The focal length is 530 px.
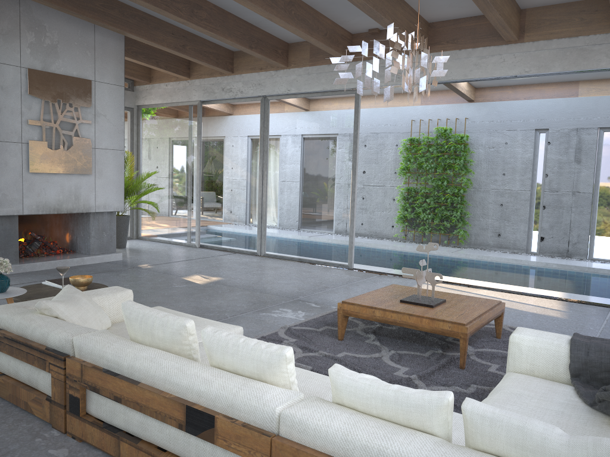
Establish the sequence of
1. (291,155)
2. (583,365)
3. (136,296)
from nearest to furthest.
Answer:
(583,365) < (136,296) < (291,155)

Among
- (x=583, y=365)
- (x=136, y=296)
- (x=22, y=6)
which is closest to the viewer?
(x=583, y=365)

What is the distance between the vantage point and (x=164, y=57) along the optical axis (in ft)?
30.3

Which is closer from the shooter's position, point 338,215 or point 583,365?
point 583,365

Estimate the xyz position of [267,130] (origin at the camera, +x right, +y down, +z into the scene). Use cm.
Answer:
(-63, -167, 897)

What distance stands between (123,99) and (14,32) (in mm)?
1718

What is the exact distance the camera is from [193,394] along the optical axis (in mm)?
2222

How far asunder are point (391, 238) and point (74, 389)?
10.2 m

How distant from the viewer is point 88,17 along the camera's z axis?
6.85 meters

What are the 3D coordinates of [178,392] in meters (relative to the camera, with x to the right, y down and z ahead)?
(-0.54, 0.71, 2.27)

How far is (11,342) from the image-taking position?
303 centimetres

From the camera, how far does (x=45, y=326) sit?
2.92 m

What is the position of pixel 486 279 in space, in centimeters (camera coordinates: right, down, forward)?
(275, 78, 799)

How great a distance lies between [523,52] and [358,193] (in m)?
6.57

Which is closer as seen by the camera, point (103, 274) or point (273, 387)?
point (273, 387)

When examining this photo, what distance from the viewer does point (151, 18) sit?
7645mm

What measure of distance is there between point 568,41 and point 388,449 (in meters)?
5.99

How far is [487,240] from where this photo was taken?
11044 mm

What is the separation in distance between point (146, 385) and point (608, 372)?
236 centimetres

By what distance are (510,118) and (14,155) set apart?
8.86m

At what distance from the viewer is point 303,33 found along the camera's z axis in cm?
678

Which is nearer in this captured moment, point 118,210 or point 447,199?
point 118,210

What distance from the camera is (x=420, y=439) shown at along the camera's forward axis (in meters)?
1.75
